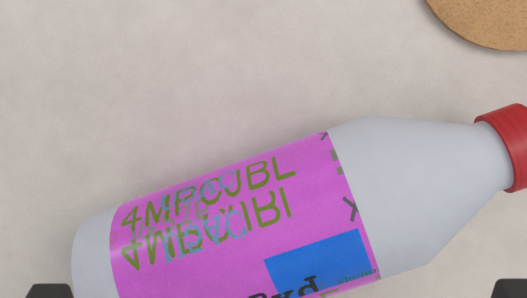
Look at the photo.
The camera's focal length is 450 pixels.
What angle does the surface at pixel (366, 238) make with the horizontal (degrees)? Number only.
3
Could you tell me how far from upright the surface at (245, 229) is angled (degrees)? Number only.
62
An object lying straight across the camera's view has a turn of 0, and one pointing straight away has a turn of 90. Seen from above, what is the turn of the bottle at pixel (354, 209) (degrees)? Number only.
21
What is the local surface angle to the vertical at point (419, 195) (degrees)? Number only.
62
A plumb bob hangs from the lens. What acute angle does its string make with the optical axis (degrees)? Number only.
12
